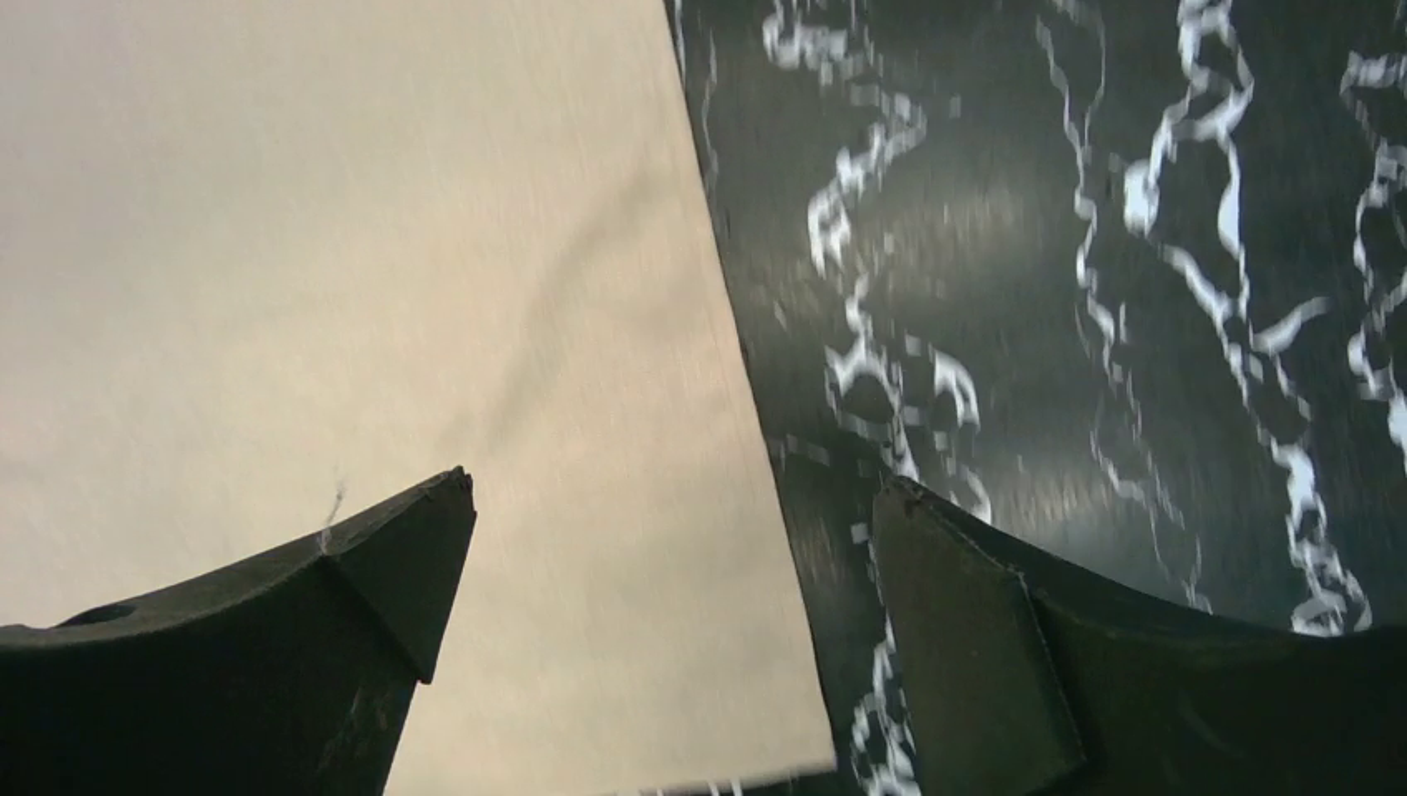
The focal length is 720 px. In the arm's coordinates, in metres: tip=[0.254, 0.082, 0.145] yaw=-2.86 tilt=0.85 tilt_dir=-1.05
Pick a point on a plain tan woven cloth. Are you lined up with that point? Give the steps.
Plain tan woven cloth: at (364, 277)
Spot straight below the gripper: (768, 432)
Offset right in the image ≈ -0.176 m
Offset up in the image ≈ 0.064 m
Image right, in the arm's axes = (cos(yaw), sin(yaw)) = (cos(-2.86), sin(-2.86)) = (-0.961, -0.278)
Image up, in the arm's axes = (-sin(yaw), cos(yaw)) = (0.278, -0.961)
Move = offset right × image right + offset up × image up = -0.176 × (-0.961, -0.278) + 0.064 × (0.278, -0.961) = (0.187, -0.013) m
Goal = tip + move = (0.254, 0.082) + (0.187, -0.013) = (0.441, 0.069) m
Distance to move = √(0.187² + (-0.013)²) = 0.187 m
Lined up (within 0.02 m)? 0.187 ≥ 0.02, so no
